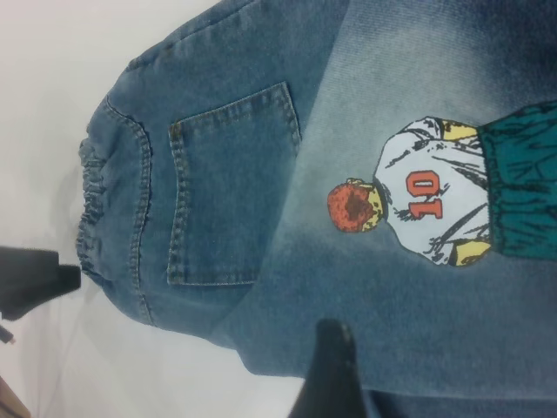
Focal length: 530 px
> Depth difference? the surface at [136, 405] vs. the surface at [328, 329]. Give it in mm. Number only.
357
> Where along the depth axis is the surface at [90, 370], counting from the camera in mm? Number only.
536
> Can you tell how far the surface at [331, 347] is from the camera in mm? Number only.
108
